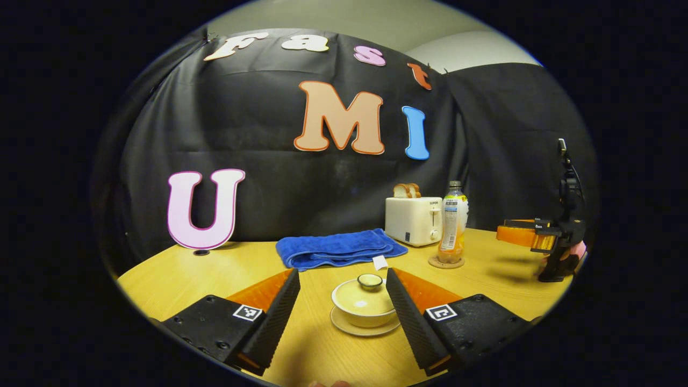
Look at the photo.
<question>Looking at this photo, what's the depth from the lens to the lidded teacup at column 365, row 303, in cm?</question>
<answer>Around 14.8 cm</answer>
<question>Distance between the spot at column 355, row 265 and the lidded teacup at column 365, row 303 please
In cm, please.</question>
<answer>Around 23.0 cm</answer>
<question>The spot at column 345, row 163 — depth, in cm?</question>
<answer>Around 67.2 cm</answer>
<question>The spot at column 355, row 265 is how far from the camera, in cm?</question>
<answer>Around 37.1 cm</answer>
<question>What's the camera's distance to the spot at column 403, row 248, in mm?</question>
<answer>Around 453 mm</answer>
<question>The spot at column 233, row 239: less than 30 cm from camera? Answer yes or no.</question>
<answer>No</answer>
